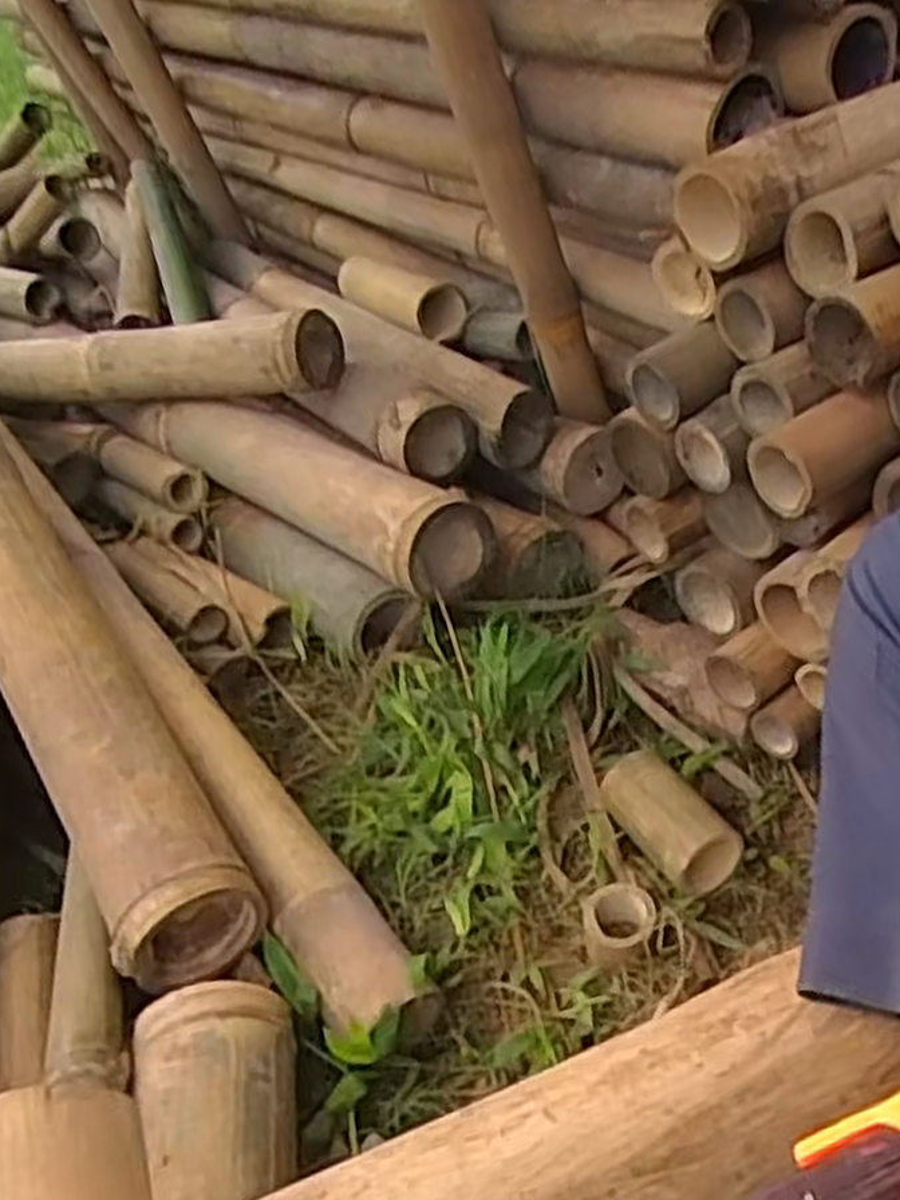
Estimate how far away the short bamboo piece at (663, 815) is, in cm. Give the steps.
Opposite edges: (612, 765), (727, 881)
Physical size ≈ 11.5 cm
Size in pixels = √((727 − 612)² + (881 − 765)²) = 163 px
Focal length ≈ 1060 px
Distance from the camera = focal length × physical size ÷ size in pixels = 1060 × 11.5 ÷ 163 = 74.8 cm
